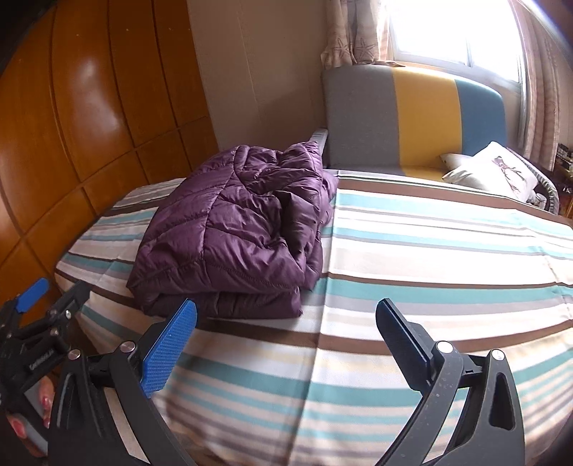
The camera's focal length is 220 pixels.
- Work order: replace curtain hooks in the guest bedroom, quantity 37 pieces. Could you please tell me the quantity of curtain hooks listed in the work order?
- The work order lists 37 pieces.
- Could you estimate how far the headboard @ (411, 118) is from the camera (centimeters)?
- 80.8 cm
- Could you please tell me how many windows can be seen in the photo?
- One window
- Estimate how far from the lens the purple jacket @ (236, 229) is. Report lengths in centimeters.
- 21.4 cm
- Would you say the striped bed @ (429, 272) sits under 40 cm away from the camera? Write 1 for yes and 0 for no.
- 1
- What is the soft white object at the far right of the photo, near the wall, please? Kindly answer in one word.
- Pillow
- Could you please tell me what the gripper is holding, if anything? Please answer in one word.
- Nothing
